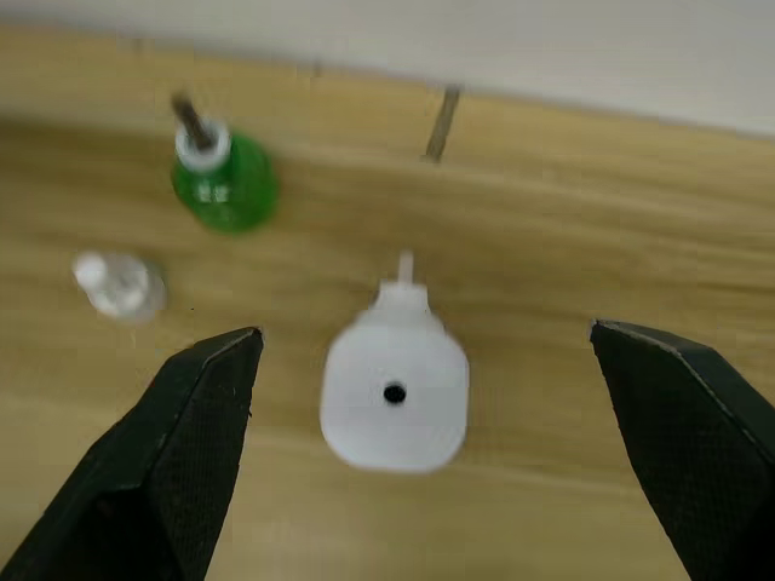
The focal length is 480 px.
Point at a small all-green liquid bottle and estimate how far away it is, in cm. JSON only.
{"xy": [224, 180], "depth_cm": 19.1}
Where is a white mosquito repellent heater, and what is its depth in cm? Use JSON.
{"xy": [394, 406], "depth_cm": 17.0}
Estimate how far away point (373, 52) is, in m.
0.24
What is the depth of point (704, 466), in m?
0.07
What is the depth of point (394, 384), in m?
0.17
